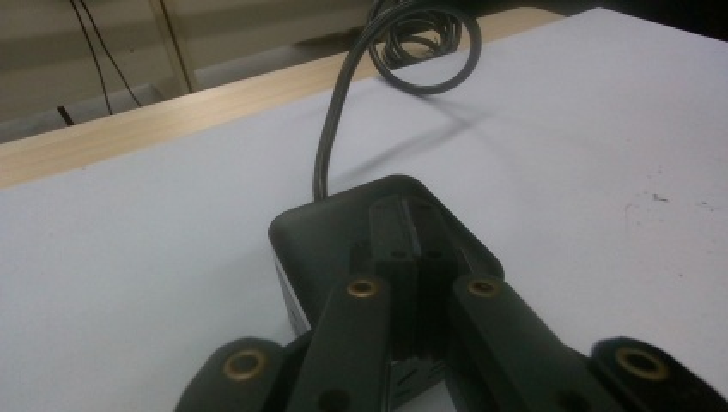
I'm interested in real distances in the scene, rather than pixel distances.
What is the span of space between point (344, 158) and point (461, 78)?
0.355 ft

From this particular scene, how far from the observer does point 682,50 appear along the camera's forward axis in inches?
15.16

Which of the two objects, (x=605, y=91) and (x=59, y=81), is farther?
(x=59, y=81)

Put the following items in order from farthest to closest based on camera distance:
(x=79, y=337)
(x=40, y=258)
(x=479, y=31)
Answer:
(x=479, y=31), (x=40, y=258), (x=79, y=337)

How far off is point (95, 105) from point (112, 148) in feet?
4.81

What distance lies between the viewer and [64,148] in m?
0.28

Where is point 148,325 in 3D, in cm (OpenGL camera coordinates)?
(-9.2, -5.1, -15.8)

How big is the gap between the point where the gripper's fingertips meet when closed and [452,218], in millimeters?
18

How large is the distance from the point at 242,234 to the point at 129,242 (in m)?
0.06

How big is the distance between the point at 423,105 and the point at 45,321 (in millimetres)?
260

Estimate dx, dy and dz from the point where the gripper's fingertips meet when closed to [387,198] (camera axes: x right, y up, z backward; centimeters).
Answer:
(-0.3, 1.0, 0.0)

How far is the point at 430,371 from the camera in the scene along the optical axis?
106mm

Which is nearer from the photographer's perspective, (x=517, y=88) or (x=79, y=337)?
(x=79, y=337)

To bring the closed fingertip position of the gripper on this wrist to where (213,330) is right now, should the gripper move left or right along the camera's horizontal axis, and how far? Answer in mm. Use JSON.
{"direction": "left", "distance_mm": 73}

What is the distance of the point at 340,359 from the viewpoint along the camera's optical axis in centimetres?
5.6

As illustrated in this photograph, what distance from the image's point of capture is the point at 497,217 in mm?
206

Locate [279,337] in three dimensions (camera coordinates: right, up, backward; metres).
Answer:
(-0.035, -0.054, -0.155)

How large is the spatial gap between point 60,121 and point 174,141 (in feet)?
5.41

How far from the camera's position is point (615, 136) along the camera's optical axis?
0.880ft

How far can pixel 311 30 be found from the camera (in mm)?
1515

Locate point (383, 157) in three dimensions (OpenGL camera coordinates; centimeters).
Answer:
(1.3, 3.2, -24.2)

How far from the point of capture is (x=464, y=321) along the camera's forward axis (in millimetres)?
67

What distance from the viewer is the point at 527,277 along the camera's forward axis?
0.18 m

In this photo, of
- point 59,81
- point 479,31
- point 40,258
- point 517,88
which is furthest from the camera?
point 59,81

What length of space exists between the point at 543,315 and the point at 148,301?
176 millimetres

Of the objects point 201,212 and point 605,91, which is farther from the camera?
point 605,91

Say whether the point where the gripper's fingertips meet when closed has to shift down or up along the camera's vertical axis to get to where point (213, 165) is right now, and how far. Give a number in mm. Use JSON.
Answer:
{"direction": "up", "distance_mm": 33}
